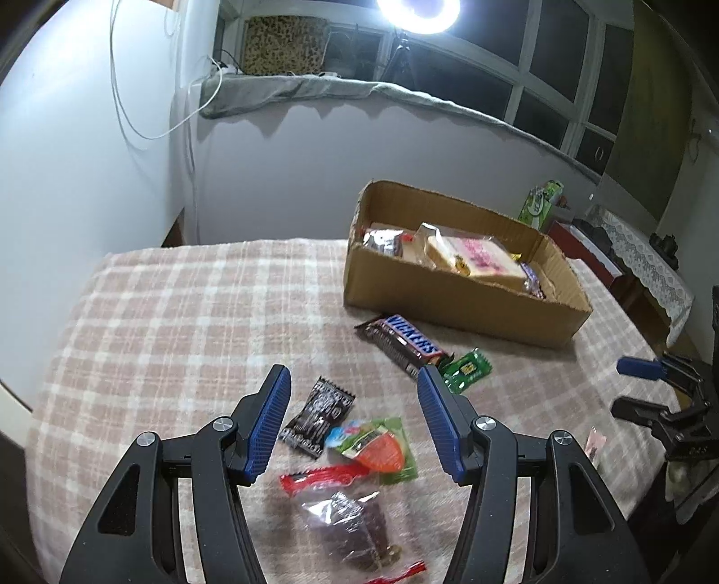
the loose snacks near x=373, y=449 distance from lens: 0.140 m
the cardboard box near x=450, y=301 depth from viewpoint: 0.219 m
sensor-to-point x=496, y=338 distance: 0.247 m
